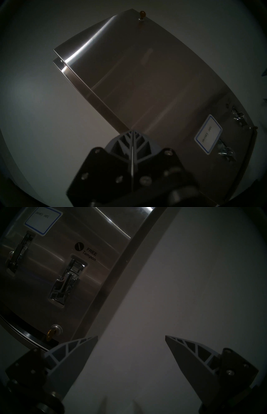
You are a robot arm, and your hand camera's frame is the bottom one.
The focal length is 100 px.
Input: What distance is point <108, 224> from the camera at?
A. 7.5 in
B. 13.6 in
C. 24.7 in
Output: A
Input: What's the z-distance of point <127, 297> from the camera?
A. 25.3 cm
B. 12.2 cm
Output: A
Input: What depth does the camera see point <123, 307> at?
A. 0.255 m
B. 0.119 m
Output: A
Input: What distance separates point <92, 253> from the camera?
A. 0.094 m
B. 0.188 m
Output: B
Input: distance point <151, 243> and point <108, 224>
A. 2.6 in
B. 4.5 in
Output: B
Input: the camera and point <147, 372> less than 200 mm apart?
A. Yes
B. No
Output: B
